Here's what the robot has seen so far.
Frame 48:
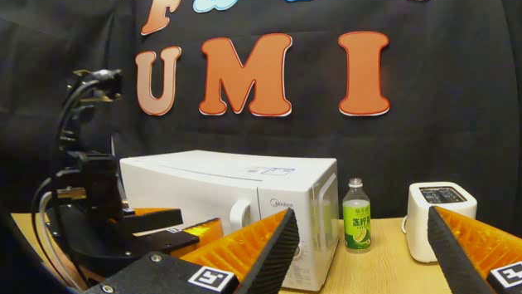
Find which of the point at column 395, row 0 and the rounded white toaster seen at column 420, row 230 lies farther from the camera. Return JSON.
{"result": "point at column 395, row 0"}

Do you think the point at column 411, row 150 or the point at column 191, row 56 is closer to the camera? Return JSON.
{"result": "point at column 411, row 150"}

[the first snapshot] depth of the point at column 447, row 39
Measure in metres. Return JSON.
{"result_m": 0.583}

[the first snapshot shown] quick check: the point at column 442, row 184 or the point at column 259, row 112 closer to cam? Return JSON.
{"result": "point at column 442, row 184"}

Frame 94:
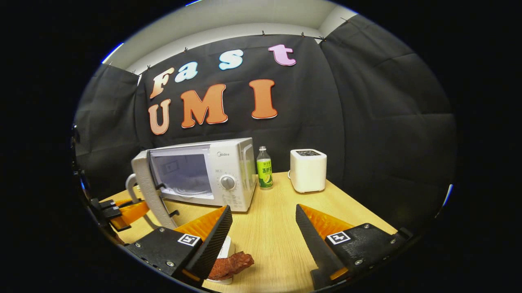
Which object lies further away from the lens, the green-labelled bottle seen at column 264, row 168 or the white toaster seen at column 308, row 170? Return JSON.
{"result": "green-labelled bottle"}

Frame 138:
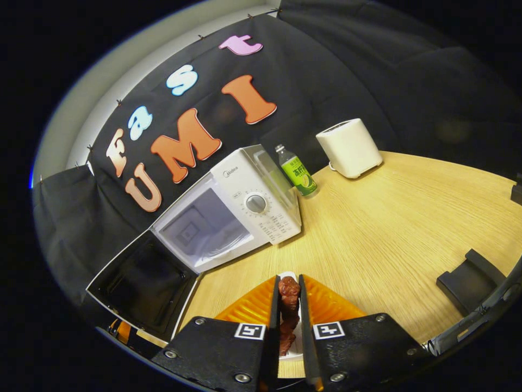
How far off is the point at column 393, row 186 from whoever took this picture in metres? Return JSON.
{"result_m": 0.290}

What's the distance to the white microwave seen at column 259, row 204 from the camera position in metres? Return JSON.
{"result_m": 0.350}

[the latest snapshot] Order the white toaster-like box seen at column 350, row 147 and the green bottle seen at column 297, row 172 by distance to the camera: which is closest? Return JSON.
{"result": "white toaster-like box"}

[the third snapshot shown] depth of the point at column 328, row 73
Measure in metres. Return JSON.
{"result_m": 0.555}

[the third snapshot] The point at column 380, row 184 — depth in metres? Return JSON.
{"result_m": 0.331}

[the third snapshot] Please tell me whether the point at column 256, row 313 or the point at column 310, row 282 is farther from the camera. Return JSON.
{"result": "point at column 310, row 282"}

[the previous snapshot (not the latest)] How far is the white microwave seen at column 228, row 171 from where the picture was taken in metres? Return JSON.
{"result_m": 0.335}

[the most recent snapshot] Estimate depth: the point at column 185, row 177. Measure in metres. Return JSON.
{"result_m": 0.834}

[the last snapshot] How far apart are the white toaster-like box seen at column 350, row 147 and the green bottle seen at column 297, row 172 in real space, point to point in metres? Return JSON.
{"result_m": 0.183}

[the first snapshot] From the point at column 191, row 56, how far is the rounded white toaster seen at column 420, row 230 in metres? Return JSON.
{"result_m": 0.953}

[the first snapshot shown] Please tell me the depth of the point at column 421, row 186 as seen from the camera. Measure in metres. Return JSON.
{"result_m": 0.503}

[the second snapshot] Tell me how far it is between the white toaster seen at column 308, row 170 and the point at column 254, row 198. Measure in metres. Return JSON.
{"result_m": 0.235}

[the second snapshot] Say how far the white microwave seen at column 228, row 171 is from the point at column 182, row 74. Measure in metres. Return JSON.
{"result_m": 0.967}

